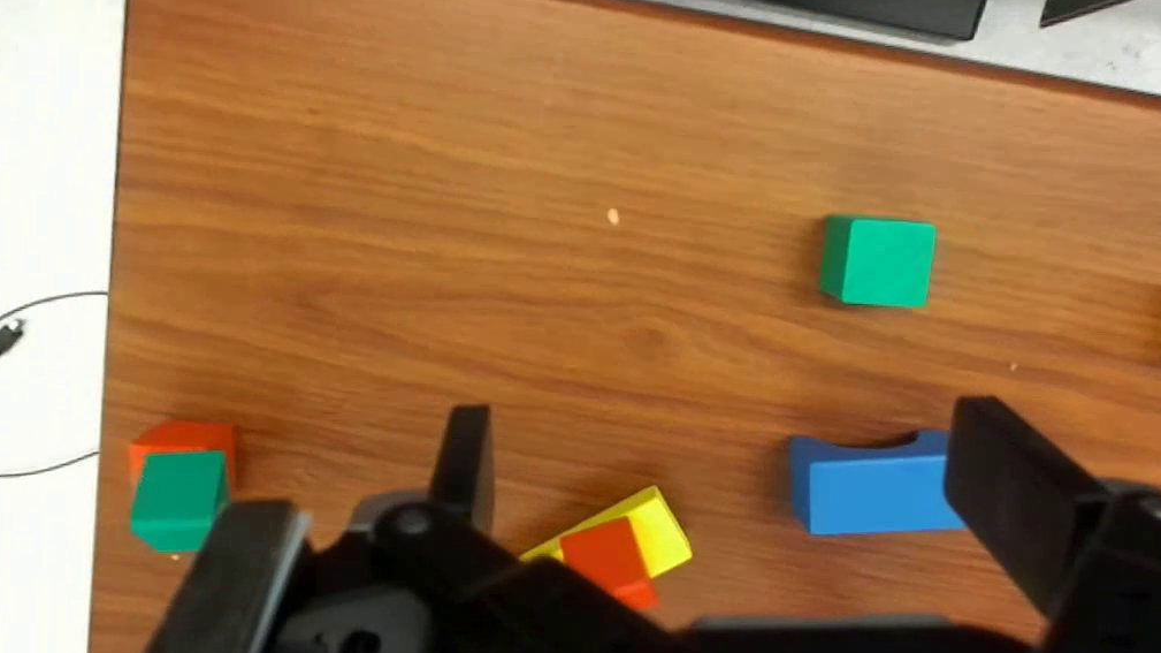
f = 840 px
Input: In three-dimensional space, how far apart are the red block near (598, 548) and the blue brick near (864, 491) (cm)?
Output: 11 cm
